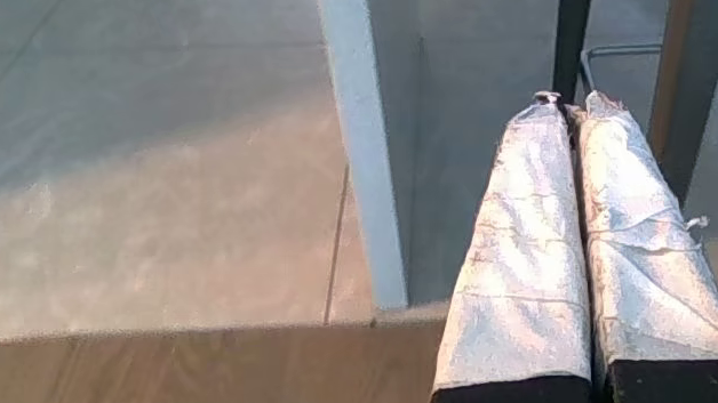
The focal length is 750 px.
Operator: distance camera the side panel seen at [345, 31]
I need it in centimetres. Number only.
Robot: 64.9
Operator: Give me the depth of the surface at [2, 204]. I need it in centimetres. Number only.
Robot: 115.8
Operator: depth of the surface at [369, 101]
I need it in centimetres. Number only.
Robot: 70.0
